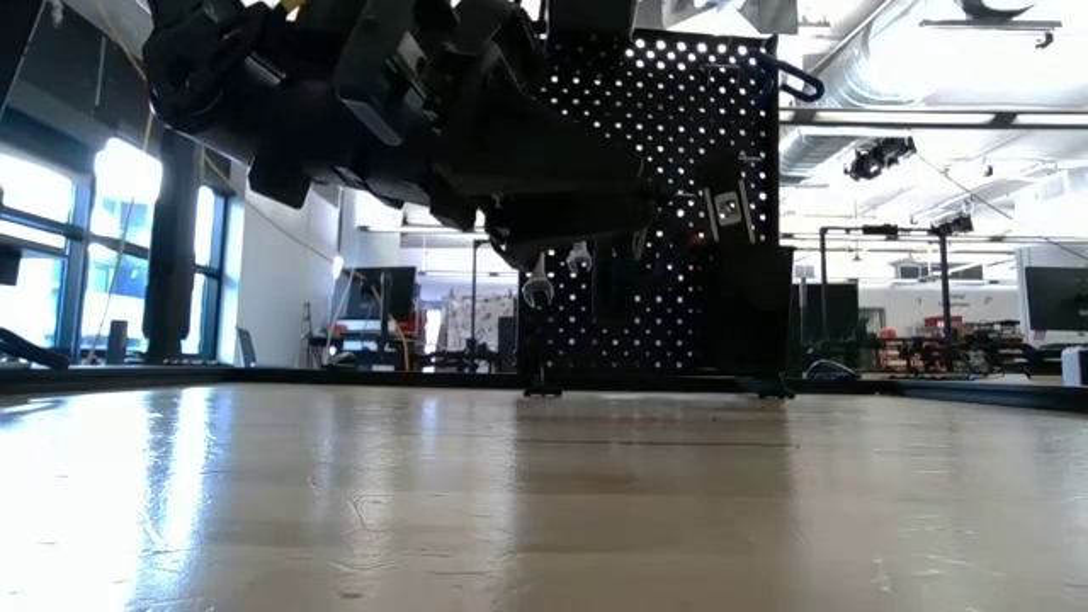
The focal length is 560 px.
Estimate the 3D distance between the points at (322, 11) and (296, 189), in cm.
9.6
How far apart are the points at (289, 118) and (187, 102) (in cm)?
5.5
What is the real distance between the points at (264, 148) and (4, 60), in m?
0.247
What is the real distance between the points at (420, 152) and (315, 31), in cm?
10.2
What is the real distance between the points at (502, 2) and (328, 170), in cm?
12.1
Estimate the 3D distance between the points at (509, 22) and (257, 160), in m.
0.154
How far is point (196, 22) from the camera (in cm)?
30.0
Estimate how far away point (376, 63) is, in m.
0.182
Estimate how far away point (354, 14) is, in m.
0.192
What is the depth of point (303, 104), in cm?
28.1
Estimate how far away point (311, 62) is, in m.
0.308
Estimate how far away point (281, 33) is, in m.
0.296
